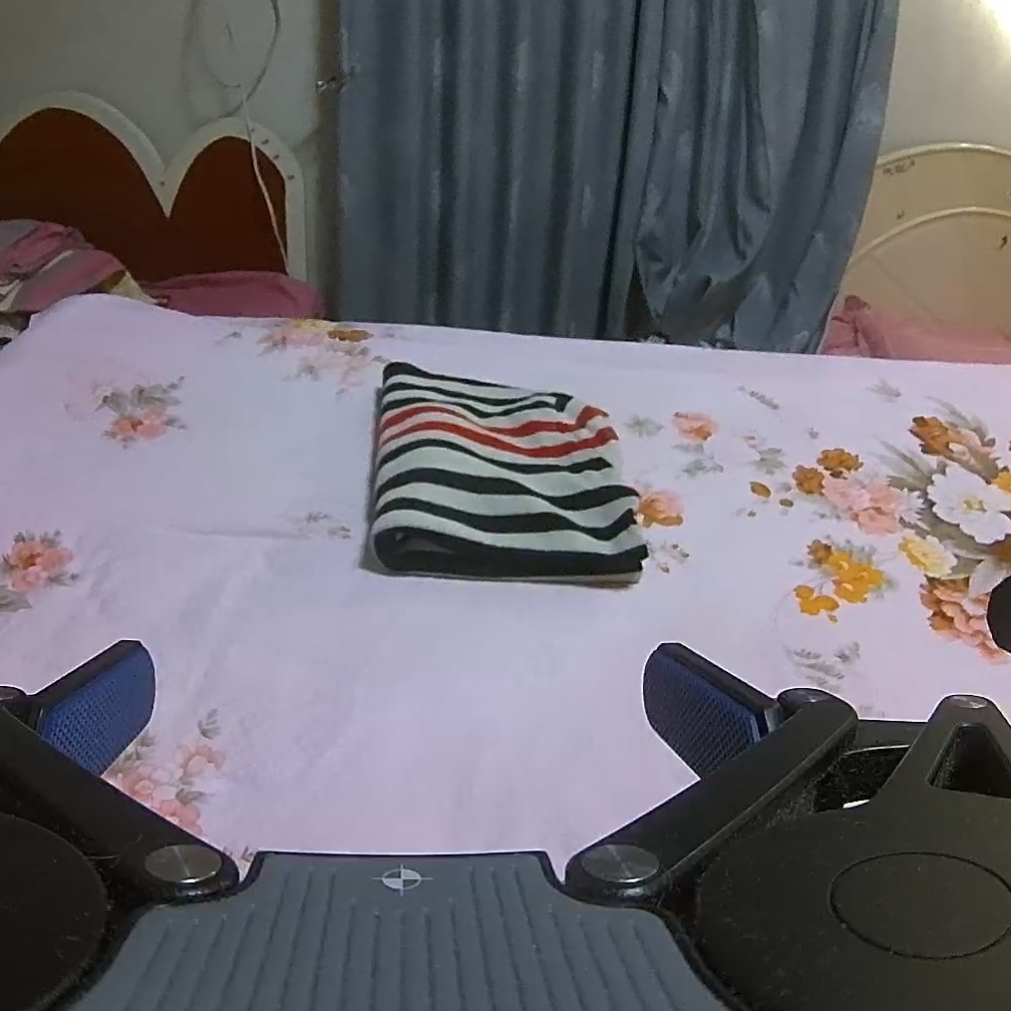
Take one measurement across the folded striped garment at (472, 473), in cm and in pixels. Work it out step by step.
Physical span ≈ 21.5 cm
Opposite edges: (371, 466), (628, 484)
Span in the image = √((628 - 371)² + (484 - 466)²) = 258 px
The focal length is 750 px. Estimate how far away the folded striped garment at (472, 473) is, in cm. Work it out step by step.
Distance = focal length × physical span / span in the image = 750 × 21.5 / 258 = 62.5 cm
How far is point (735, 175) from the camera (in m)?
1.65
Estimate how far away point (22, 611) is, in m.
0.51
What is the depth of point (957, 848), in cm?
5.1
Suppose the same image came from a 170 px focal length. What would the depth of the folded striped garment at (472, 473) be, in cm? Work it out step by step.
Distance = focal length × physical span / span in the image = 170 × 21.5 / 258 = 14.2 cm
